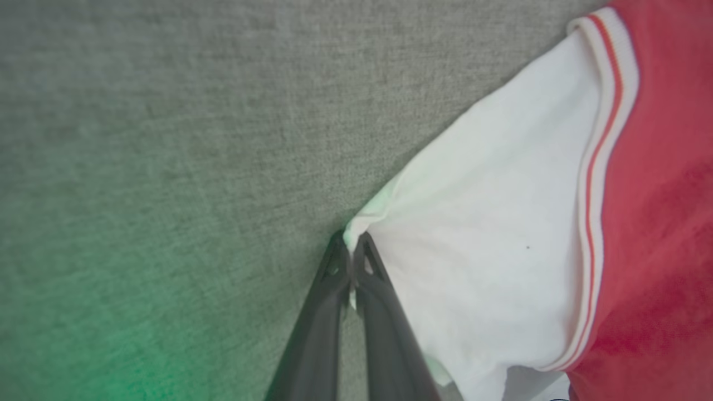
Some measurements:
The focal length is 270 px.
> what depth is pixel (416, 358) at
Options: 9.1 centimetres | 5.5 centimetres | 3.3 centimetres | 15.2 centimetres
5.5 centimetres
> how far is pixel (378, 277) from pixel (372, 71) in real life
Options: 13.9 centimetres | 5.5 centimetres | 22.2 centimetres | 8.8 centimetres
5.5 centimetres
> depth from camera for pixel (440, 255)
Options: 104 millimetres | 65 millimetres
104 millimetres
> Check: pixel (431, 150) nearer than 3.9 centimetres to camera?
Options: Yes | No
No
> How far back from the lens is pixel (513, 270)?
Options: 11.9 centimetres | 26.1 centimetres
11.9 centimetres
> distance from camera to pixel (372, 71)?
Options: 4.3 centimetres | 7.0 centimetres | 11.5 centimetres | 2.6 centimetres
7.0 centimetres
